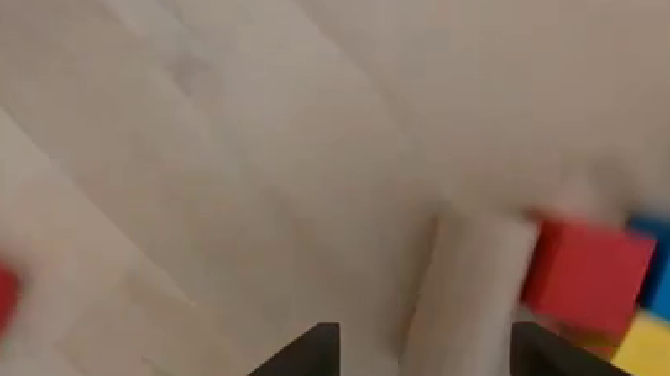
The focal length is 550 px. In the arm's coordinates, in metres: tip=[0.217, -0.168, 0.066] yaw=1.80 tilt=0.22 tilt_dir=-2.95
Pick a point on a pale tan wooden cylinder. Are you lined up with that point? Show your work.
Pale tan wooden cylinder: at (484, 239)
Where the gripper would land: (402, 274)
Gap right in the picture ~ 0.022 m
Gap up in the picture ~ 0.015 m
Picture right, in the arm's axes = (cos(yaw), sin(yaw)) = (cos(1.80), sin(1.80)) = (-0.227, 0.974)
Picture up, in the arm's axes = (-sin(yaw), cos(yaw)) = (-0.974, -0.227)
Move = gap right * picture right + gap up * picture up = 0.022 * (-0.227, 0.974) + 0.015 * (-0.974, -0.227) = (-0.020, 0.018) m
New position = tip + move = (0.217, -0.168) + (-0.020, 0.018) = (0.197, -0.150) m
Length of the move = sqrt((-0.020)**2 + 0.018**2) = 0.027 m
Lined up (within 0.02 m)? 0.027 >= 0.02, so no
